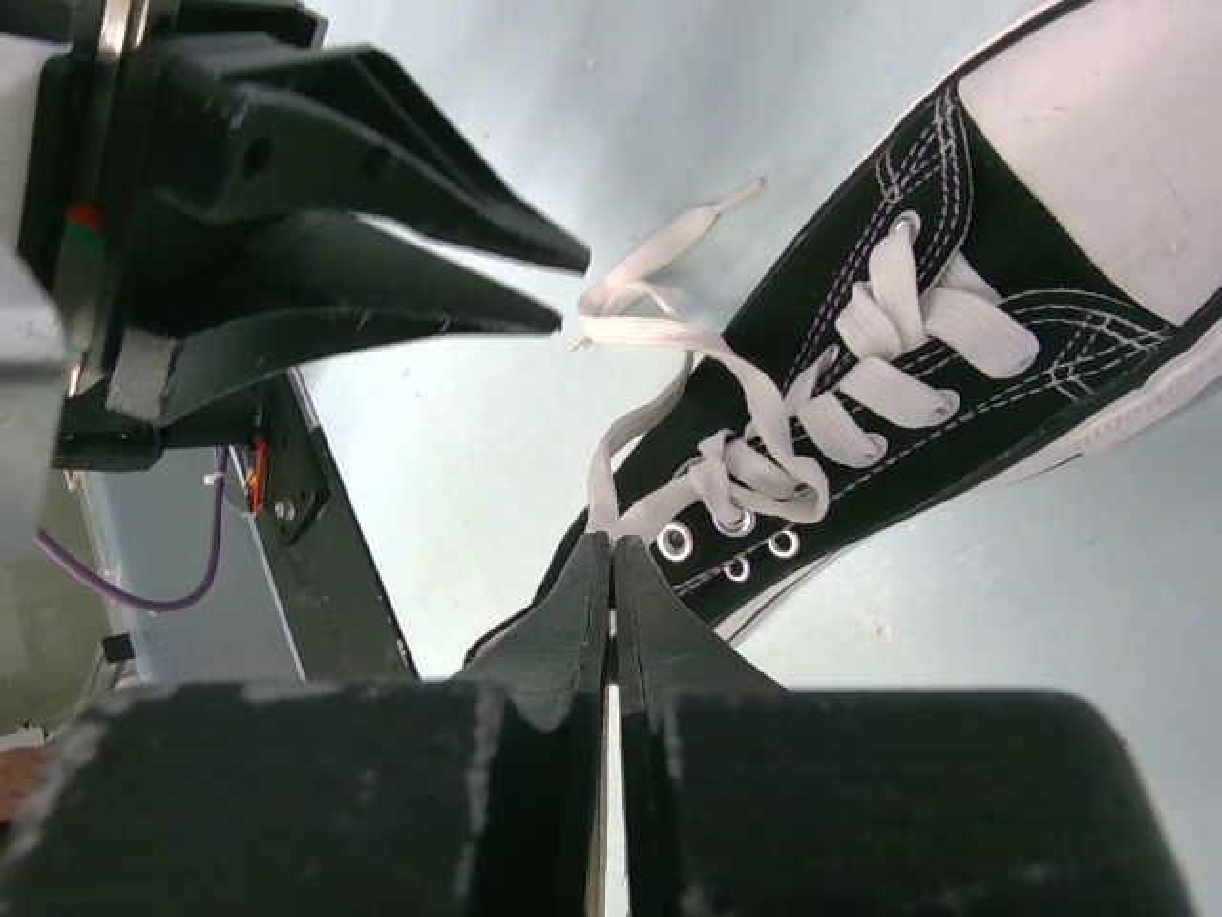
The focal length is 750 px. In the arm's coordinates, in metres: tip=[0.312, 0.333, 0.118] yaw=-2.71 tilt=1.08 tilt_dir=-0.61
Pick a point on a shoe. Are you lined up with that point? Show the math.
Shoe: pixel (995, 306)
Going straight down, the gripper lands at: (718, 532)
Gap right in the image ≈ 0.058 m
Gap up in the image ≈ 0.046 m
Image right, in the arm's axes = (cos(yaw), sin(yaw)) = (cos(-2.71), sin(-2.71)) = (-0.908, -0.418)
Image up, in the arm's axes = (-sin(yaw), cos(yaw)) = (0.418, -0.908)
Move = gap right * image right + gap up * image up = 0.058 * (-0.908, -0.418) + 0.046 * (0.418, -0.908) = (-0.033, -0.066) m
New position = tip + move = (0.312, 0.333) + (-0.033, -0.066) = (0.279, 0.267) m
Distance to move = sqrt((-0.033)^2 + (-0.066)^2) = 0.074 m
Lined up (within 0.02 m)? 0.074 >= 0.02, so no
